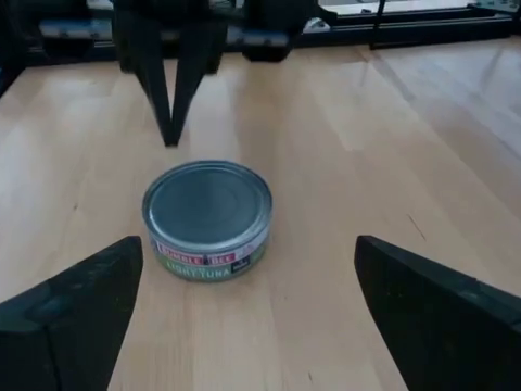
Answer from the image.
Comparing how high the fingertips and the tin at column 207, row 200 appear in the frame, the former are lower.
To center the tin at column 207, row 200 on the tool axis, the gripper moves 16 millimetres to the left and 29 millimetres down.
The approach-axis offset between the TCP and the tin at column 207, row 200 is 121 millimetres.
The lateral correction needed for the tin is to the left.
